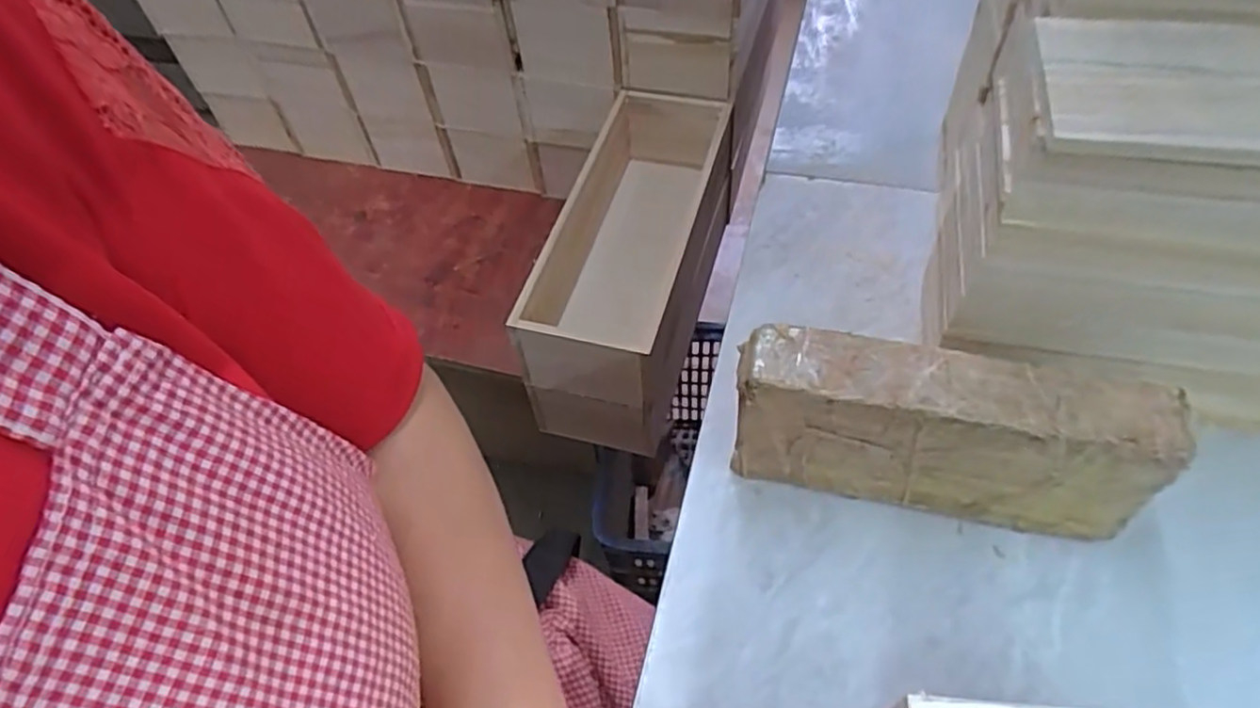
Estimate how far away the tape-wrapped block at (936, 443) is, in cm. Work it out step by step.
Endpoints: (736, 383), (1193, 458)
Actual size ≈ 25.6 cm
Size in the image = √((1193 - 736)² + (458 - 383)²) = 463 px
Focal length ≈ 720 px
Depth = focal length · actual size / size in the image = 720 · 25.6 / 463 = 39.8 cm
